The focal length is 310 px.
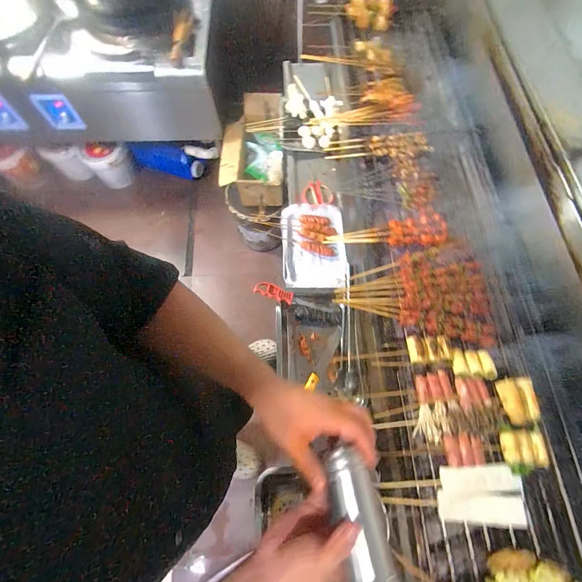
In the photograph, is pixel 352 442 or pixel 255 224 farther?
pixel 255 224

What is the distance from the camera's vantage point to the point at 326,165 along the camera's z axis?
1.042m

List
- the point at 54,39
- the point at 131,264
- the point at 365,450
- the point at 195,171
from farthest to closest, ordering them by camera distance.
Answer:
the point at 195,171
the point at 54,39
the point at 131,264
the point at 365,450

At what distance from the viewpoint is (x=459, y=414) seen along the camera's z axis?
1.779 ft

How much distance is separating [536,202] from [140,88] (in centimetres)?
137.0

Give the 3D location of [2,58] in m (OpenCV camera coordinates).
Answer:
(-1.098, -0.890, 1.215)

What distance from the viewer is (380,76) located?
3.010 feet

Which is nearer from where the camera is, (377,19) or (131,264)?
(131,264)

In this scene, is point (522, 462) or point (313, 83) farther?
point (313, 83)

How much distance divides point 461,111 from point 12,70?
1636 millimetres

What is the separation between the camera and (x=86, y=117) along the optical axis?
4.604 ft

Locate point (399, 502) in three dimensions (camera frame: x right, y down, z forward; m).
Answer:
(0.172, 0.334, 0.502)

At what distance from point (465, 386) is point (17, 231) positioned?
0.684 metres

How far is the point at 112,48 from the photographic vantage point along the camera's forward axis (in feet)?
4.245

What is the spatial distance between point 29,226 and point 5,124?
66.28 inches

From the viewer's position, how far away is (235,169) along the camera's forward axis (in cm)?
137.7

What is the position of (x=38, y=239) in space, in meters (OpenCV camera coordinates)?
(-0.288, -0.059, 0.368)

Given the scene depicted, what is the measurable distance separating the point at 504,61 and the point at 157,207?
73.52 inches

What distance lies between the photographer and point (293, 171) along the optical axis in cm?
110.2

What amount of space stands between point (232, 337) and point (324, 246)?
550 mm

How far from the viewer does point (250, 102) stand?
1.423m

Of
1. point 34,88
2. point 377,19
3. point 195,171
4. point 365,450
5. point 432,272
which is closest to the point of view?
point 365,450

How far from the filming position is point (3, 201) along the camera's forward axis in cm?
33.8
